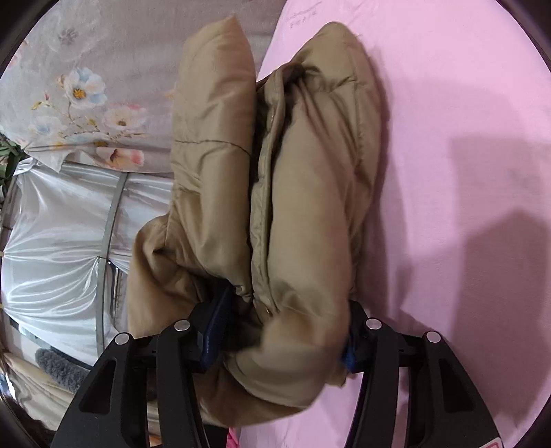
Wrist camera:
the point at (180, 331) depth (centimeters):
7
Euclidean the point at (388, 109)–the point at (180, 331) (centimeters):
15
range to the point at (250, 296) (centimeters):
10
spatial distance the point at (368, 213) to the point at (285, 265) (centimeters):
6
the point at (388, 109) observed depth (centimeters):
10
